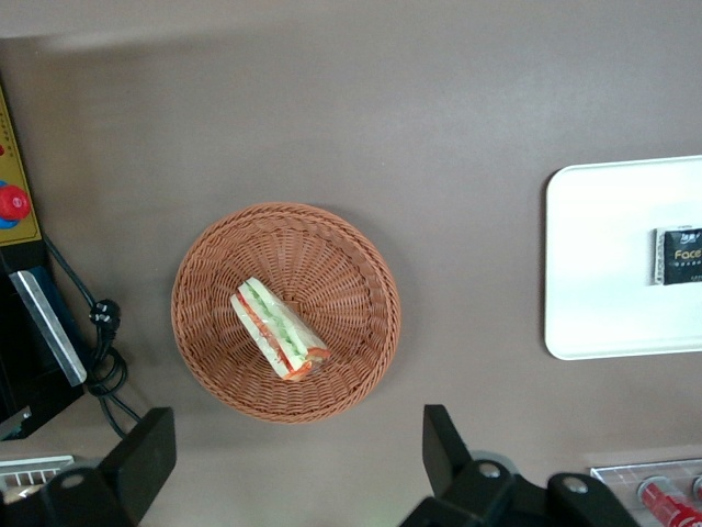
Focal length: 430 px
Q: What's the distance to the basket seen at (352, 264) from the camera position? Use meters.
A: 0.567 m
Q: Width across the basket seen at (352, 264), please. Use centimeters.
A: 29.0 cm
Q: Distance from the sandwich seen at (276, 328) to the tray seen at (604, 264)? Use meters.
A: 0.444 m
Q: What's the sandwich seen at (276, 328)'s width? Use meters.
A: 0.060 m
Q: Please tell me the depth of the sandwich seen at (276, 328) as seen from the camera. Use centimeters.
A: 50.6 cm
